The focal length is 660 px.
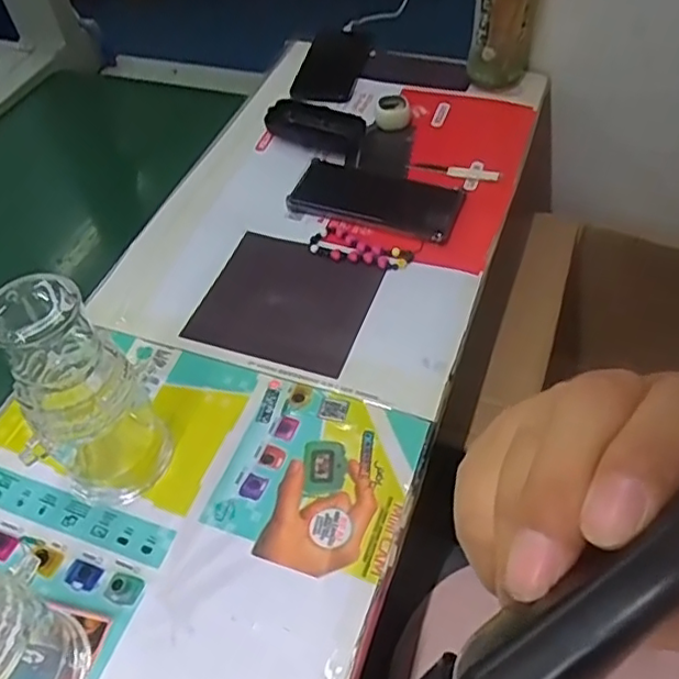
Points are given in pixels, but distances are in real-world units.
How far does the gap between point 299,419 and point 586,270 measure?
1.603 ft

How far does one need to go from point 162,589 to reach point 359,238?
0.35 metres

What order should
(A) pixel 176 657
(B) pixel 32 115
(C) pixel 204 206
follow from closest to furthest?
(A) pixel 176 657, (C) pixel 204 206, (B) pixel 32 115

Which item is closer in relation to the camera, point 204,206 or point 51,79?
point 204,206

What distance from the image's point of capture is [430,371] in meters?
0.54

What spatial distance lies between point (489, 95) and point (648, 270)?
0.29 metres

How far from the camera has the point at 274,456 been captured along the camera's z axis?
1.626 feet

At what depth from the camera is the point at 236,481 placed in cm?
48.5

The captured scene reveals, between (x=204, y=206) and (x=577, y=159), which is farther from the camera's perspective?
(x=577, y=159)

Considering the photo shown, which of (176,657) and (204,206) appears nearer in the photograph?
(176,657)

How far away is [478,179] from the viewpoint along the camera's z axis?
67.6 centimetres

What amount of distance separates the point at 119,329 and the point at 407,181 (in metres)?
0.32

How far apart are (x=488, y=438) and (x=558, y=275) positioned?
2.216ft

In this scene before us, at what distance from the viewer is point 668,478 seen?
5.30 inches

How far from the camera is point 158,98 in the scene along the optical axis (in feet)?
3.04

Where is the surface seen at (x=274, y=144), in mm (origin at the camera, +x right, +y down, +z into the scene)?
(-73, -217, 736)

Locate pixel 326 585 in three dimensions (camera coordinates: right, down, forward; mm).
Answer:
(-8, 161, 433)

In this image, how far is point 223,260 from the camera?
64.0 centimetres

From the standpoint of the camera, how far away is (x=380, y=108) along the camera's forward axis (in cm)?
73.9

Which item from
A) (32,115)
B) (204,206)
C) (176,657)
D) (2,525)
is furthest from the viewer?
(32,115)

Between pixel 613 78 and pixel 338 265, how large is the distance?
0.39 meters

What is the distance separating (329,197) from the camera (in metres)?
0.68

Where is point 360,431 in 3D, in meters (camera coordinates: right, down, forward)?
(0.016, 0.070, 0.505)
